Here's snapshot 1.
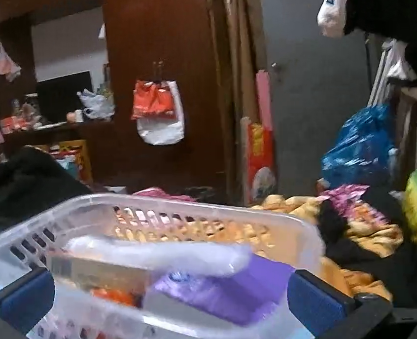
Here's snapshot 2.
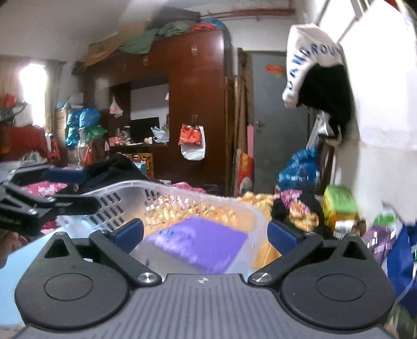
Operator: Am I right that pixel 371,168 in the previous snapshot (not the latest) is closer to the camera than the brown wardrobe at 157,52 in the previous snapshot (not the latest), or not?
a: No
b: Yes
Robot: b
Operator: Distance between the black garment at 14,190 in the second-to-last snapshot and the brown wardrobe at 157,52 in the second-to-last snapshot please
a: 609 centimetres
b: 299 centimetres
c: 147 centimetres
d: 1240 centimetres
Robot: c
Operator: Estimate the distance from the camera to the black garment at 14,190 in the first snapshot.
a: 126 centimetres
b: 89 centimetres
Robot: a
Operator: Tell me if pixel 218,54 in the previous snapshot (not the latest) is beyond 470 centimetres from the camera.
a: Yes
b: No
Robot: b
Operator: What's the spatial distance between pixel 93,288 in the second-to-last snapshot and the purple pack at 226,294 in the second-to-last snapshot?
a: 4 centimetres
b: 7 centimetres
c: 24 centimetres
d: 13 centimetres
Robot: d
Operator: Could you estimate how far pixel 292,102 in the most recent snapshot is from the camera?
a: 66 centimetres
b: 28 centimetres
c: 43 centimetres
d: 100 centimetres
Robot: d
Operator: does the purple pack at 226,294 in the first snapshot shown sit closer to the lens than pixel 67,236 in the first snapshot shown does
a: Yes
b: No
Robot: a
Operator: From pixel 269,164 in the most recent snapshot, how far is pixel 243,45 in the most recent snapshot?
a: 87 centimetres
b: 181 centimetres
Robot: b
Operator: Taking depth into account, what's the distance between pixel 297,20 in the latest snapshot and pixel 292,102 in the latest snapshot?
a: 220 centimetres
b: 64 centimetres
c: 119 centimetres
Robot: a
